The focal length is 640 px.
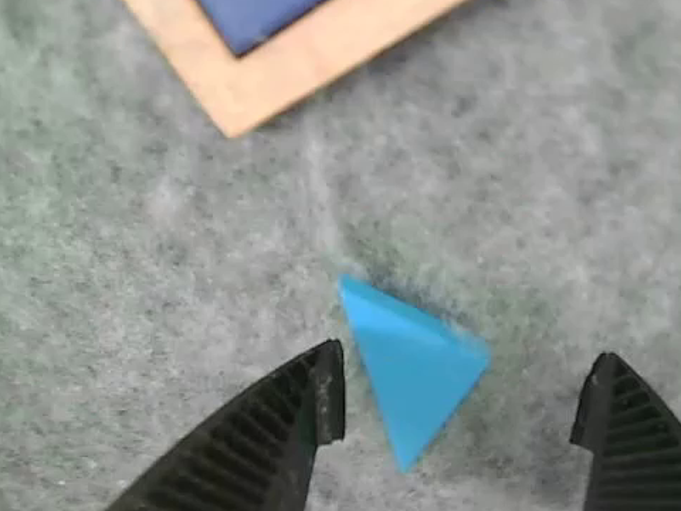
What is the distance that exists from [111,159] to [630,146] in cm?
9.7

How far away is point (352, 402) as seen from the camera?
15.0 centimetres

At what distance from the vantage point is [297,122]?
0.12 meters

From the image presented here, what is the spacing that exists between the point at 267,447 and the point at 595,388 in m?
0.06

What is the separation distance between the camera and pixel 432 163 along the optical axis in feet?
0.40

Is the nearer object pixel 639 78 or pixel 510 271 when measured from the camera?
pixel 639 78

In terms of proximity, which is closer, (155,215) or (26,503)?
(155,215)

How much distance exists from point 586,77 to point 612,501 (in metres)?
0.07

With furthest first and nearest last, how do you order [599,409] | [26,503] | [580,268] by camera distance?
[26,503]
[580,268]
[599,409]

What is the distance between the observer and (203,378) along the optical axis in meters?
0.15

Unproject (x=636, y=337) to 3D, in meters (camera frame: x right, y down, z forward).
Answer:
(0.063, 0.017, 0.134)

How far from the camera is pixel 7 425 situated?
0.16 metres

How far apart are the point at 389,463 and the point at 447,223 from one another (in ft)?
0.22

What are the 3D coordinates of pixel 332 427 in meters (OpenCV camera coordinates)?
(-0.001, 0.031, 0.116)

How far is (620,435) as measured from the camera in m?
0.10

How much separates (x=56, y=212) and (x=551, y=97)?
9.9 cm

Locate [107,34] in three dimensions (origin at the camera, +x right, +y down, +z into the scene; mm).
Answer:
(-41, -39, 115)

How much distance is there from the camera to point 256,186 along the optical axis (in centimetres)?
12.6

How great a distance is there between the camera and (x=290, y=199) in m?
0.13

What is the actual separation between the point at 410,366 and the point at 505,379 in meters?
0.03

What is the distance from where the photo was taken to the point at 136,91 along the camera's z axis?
12.0 centimetres

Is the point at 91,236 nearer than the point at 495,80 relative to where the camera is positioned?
No

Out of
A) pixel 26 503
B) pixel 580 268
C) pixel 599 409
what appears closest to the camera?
pixel 599 409
